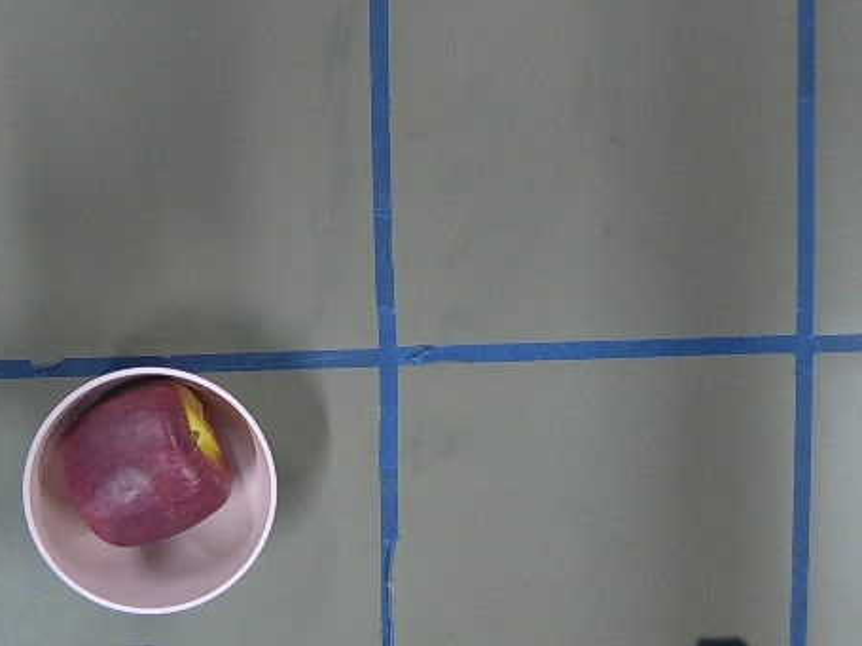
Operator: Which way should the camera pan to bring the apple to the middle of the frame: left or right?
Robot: left
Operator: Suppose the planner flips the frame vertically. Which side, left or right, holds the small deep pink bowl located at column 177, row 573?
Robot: left
